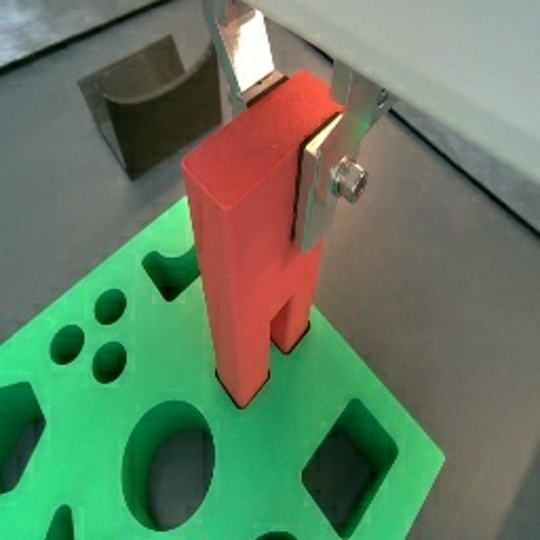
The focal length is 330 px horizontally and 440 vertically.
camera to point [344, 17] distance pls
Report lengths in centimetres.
7.1 cm
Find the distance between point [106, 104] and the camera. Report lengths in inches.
11.3 in
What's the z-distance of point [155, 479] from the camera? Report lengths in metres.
0.225 m
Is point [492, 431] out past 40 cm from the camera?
no
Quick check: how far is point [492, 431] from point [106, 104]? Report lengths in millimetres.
370 mm
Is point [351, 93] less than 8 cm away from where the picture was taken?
no
